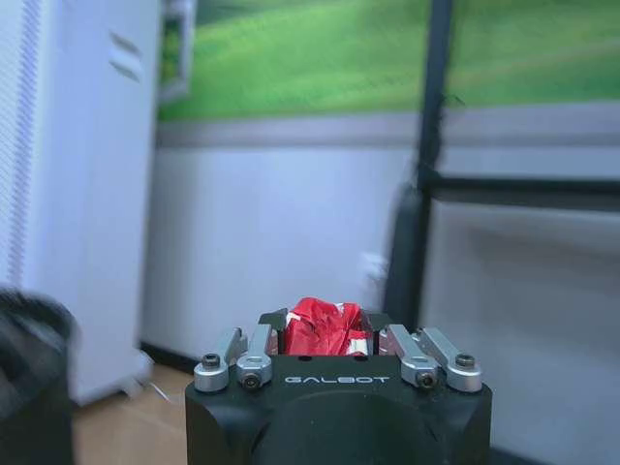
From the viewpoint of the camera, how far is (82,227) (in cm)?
80.5

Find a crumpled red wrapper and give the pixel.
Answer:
[325,330]

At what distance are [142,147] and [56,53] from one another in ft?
0.84

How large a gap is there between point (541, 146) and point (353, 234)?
0.43m

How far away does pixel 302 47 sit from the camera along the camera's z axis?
3.222 ft

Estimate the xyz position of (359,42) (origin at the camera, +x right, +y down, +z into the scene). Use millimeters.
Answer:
(133, -469, 914)

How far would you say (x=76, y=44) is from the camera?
75.0 centimetres

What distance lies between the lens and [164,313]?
1.21 meters

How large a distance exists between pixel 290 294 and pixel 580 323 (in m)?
0.63

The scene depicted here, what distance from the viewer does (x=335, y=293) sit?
942 millimetres

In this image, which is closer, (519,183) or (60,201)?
(519,183)

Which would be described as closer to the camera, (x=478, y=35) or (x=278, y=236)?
(x=478, y=35)

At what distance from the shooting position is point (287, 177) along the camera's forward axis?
1004mm

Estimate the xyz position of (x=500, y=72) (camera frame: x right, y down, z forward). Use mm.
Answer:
(405, -339, 778)

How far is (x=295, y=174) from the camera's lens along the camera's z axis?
39.06 inches

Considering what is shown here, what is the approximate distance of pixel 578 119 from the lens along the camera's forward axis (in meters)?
0.72

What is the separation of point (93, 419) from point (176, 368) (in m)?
0.31
